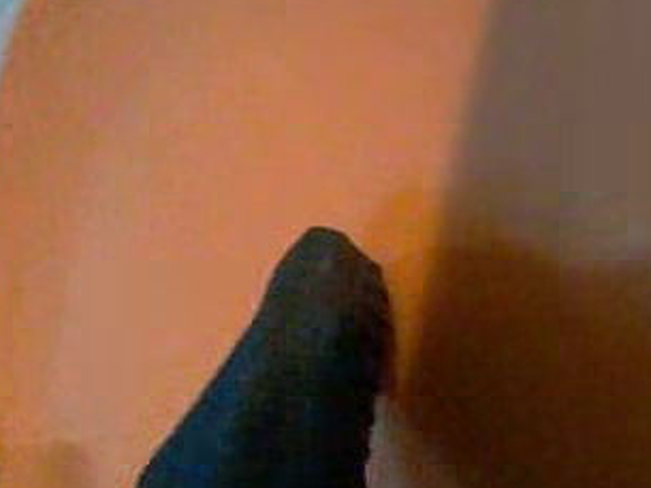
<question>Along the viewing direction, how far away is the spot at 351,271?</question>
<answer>8.9 centimeters</answer>
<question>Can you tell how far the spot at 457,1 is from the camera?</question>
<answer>10.7 centimeters</answer>
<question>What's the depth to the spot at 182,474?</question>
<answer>6.8 centimeters</answer>
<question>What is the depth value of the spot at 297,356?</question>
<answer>7.6 centimeters</answer>
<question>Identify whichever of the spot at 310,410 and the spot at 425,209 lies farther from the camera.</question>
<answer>the spot at 425,209</answer>
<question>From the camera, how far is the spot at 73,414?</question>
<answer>20.6 centimeters</answer>
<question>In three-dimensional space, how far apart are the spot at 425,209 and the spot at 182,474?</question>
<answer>5.1 centimeters</answer>
